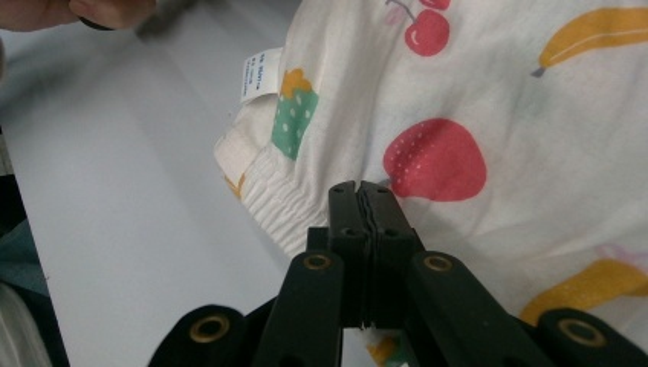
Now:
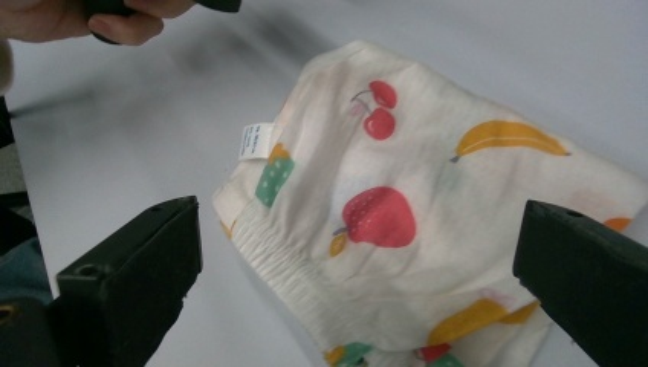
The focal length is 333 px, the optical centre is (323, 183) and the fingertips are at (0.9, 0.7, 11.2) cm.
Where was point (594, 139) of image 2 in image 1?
out of view
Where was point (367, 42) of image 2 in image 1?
out of view
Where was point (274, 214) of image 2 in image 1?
[300, 169]
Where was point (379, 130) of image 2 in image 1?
[427, 42]
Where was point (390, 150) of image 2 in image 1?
[444, 68]
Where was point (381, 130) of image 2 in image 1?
[430, 42]
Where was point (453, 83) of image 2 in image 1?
out of view
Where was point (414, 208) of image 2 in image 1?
[483, 145]
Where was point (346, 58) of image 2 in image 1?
out of view
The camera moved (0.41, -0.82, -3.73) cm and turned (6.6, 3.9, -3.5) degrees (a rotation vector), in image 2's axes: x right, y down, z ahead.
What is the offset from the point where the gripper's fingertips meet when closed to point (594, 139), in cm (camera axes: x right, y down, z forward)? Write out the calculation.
Same point in image 1: out of view, so can't triangulate
Depth ≈ 15.2 cm
Right of the camera = (x - centre x) · depth / focal length = (594 - 323) · 15.2 / 333 = 12.4 cm
Down from the camera = (y - centre y) · depth / focal length = (139 - 183) · 15.2 / 333 = -2.0 cm
Offset = (right, down, depth) - fingertips = (12.4, -2.0, 15.2) - (0.9, 0.7, 11.2) = (11.5, -2.7, 4.0) cm
Would closing now pinch that exact spot? no
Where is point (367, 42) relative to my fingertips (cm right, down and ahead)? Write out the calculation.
Same point in image 1: out of view, so can't triangulate
Depth ≈ 18.0 cm
Right of the camera = (x - centre x) · depth / focal length = (367 - 323) · 18.0 / 333 = 2.4 cm
Down from the camera = (y - centre y) · depth / focal length = (42 - 183) · 18.0 / 333 = -7.6 cm
Offset = (right, down, depth) - fingertips = (2.4, -7.6, 18.0) - (0.9, 0.7, 11.2) = (1.5, -8.3, 6.8) cm
Would closing now pinch that exact spot? no
